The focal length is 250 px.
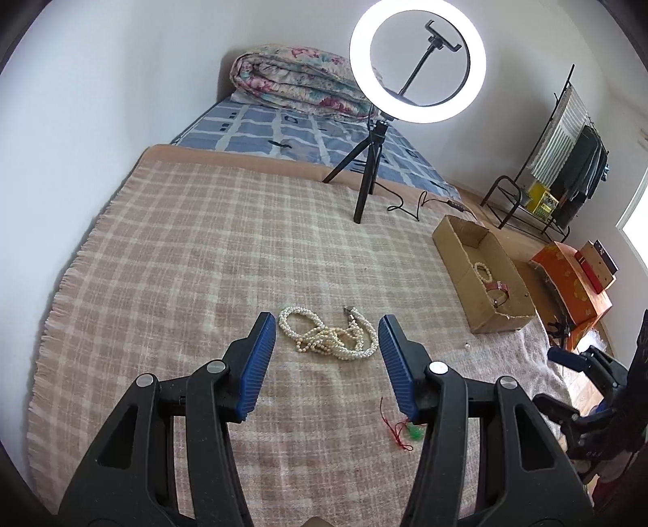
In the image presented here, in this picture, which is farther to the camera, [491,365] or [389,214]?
[389,214]

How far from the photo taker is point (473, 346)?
34.1 cm

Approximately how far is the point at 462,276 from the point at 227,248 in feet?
1.318

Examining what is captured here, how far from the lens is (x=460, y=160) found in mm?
1814

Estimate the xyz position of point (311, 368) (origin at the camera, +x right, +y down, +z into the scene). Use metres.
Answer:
(-0.015, 0.125, 0.259)

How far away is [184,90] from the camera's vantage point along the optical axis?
20.75 inches

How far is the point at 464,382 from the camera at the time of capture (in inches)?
2.54

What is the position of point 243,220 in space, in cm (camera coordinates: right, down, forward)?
(-13.3, -5.8, 38.9)

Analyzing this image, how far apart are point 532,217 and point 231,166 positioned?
3.026 m

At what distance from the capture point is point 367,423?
0.748 feet

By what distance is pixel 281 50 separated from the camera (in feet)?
2.597

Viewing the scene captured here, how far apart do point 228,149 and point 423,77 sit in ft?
4.967

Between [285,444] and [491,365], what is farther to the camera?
[491,365]

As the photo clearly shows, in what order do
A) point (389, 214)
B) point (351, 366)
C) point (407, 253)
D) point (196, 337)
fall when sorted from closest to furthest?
point (196, 337) < point (351, 366) < point (407, 253) < point (389, 214)

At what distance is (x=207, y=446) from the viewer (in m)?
0.043

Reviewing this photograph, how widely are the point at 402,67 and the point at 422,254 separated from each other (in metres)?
1.507

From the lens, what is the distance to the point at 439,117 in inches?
15.31

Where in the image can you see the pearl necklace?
[329,335]
